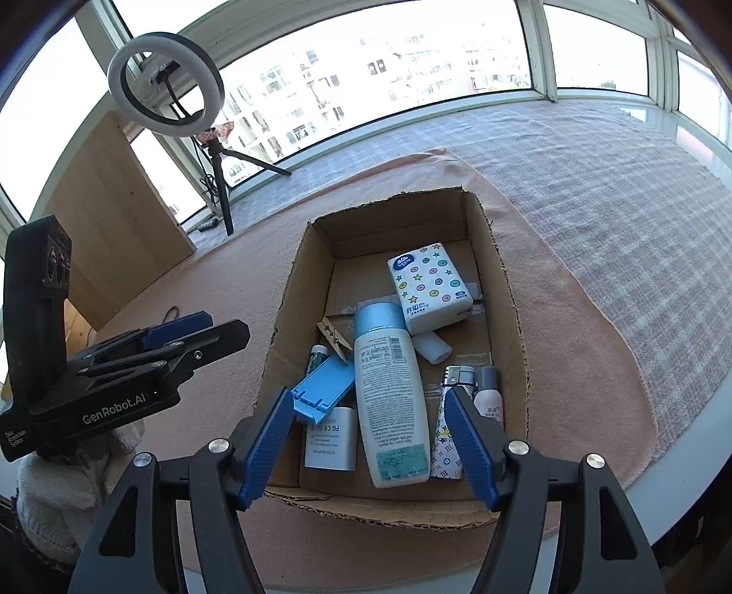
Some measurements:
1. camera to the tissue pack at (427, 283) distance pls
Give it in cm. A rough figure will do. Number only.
22
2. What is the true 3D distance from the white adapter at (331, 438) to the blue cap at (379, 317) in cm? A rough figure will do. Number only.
10
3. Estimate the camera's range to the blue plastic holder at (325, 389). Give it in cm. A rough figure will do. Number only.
21
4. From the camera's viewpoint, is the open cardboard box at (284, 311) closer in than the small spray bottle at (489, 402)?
Nope
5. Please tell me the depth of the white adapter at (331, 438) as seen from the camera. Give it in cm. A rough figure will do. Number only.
19
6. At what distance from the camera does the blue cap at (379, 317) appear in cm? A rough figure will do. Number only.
23
